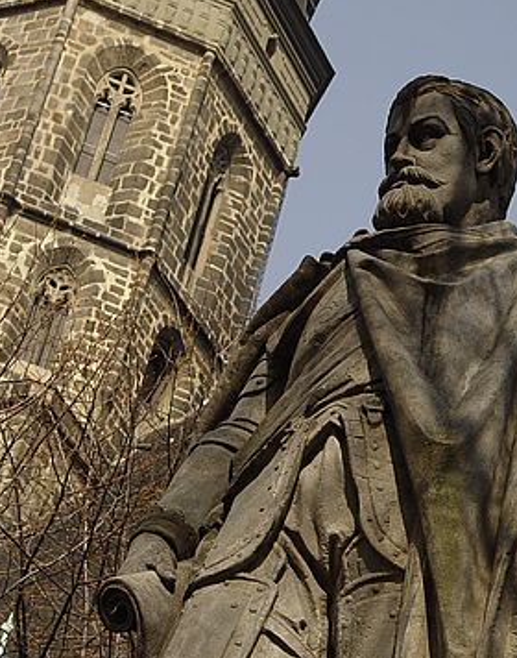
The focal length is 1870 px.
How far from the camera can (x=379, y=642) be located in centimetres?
382

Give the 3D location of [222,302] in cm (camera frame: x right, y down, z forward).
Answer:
(-69, -51, 3605)

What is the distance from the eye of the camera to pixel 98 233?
34.1m

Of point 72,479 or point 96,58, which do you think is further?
point 96,58

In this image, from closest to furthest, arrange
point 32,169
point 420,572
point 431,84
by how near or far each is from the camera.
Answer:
point 420,572 → point 431,84 → point 32,169

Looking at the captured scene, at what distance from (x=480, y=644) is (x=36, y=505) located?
1345cm

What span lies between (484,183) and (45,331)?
28.2 meters

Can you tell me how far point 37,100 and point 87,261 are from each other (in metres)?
3.62

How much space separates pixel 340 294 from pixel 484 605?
3.60 ft

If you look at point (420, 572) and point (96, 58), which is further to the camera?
point (96, 58)

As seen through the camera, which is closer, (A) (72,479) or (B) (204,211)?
(A) (72,479)

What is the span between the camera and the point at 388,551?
3930mm

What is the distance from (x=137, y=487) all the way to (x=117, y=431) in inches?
63.3

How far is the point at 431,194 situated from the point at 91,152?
31442 millimetres

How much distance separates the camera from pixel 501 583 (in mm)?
3793

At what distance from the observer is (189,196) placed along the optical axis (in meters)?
35.7

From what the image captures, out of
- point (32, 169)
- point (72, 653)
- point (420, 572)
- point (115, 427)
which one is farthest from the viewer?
point (32, 169)

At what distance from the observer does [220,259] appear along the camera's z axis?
119 feet

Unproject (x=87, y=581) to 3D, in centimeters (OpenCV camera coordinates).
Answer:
(-116, 172, 1276)

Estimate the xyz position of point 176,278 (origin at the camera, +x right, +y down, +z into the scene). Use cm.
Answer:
(-152, -94, 3480)

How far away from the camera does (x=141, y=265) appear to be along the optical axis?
33.9 m

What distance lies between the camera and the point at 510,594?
377 cm

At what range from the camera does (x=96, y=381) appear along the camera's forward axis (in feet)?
56.1
